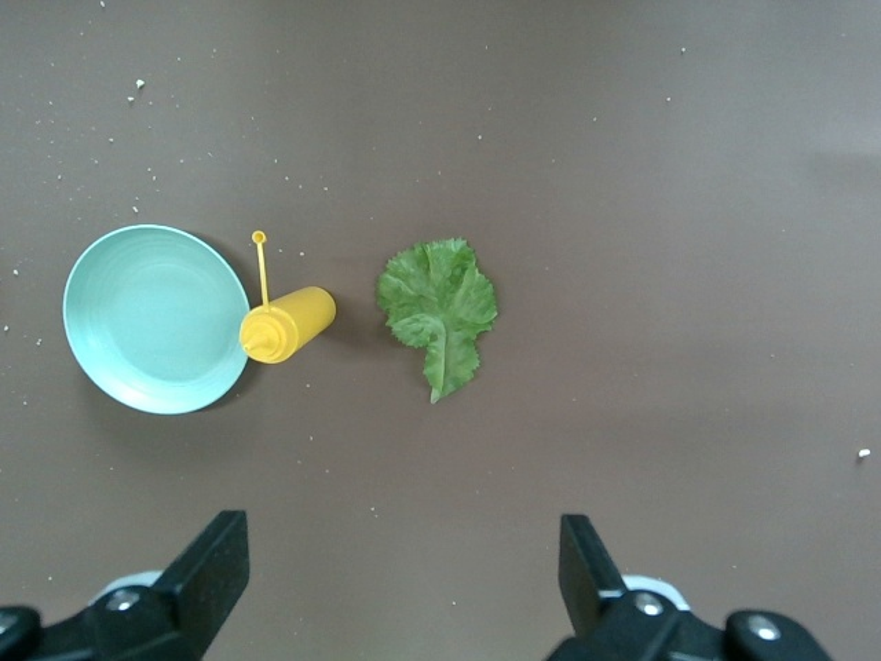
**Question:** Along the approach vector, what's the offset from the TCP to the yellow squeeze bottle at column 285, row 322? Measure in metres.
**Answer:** Close to 0.265 metres.

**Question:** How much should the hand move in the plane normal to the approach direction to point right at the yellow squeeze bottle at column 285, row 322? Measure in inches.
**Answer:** It's 4.4 inches left and 1.5 inches up.

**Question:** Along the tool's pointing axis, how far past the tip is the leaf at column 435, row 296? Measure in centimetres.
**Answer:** The leaf at column 435, row 296: 39.0 centimetres.

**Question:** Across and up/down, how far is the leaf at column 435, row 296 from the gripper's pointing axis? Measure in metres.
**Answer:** Move the gripper 0.006 metres right and 0.052 metres up.

